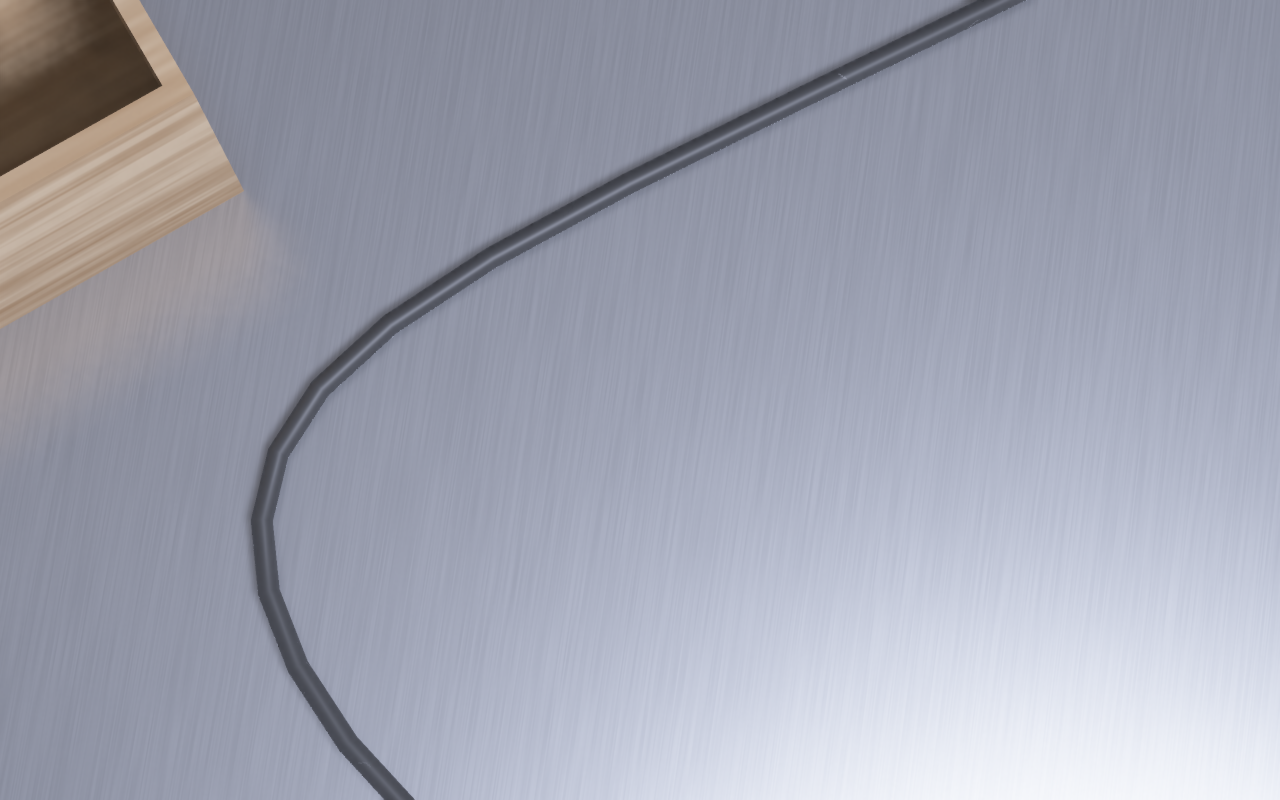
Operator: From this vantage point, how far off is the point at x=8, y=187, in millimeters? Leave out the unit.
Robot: 686
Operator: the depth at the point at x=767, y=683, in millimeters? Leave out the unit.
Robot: 755
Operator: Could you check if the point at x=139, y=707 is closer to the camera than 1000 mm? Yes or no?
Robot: yes
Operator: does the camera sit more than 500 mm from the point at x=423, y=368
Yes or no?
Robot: yes
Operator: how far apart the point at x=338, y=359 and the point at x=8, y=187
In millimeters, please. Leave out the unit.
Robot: 108
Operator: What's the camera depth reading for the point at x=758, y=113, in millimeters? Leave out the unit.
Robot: 774
